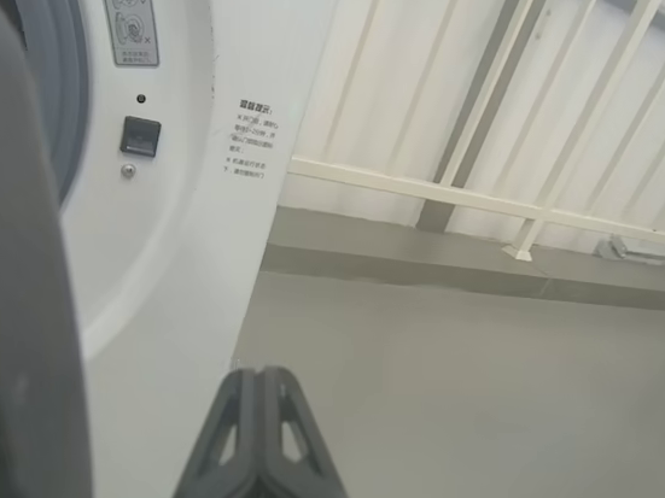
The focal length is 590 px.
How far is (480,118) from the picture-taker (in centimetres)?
144.7

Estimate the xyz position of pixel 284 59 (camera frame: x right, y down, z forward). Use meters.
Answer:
(-0.029, -0.109, 0.349)

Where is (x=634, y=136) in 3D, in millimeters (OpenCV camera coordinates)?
(769, -285, 1611)

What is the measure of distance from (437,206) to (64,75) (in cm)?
146.8

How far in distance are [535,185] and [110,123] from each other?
1423mm

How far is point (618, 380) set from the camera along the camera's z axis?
1.408 meters

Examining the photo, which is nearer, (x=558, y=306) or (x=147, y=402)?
(x=147, y=402)

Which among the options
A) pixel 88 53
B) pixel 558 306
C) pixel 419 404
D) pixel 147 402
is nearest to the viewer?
pixel 88 53

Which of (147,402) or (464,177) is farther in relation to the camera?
(464,177)

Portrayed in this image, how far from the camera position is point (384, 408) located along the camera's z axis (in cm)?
99.5

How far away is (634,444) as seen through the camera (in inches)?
45.61

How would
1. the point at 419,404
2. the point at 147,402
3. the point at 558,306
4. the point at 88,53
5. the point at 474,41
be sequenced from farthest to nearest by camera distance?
the point at 558,306, the point at 474,41, the point at 419,404, the point at 147,402, the point at 88,53

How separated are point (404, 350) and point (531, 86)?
0.712m

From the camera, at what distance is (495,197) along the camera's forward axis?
1565 millimetres

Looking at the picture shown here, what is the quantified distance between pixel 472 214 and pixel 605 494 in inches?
35.74

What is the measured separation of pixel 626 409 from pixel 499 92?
74.9 cm

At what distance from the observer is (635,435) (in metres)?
1.188

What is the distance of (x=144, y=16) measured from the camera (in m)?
0.313

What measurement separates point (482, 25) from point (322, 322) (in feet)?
2.457

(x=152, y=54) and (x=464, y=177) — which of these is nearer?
(x=152, y=54)

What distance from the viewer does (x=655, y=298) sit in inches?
73.89

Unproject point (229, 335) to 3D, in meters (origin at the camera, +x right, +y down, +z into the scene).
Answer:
(-0.075, 0.064, 0.425)

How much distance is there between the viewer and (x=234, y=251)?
39.2cm
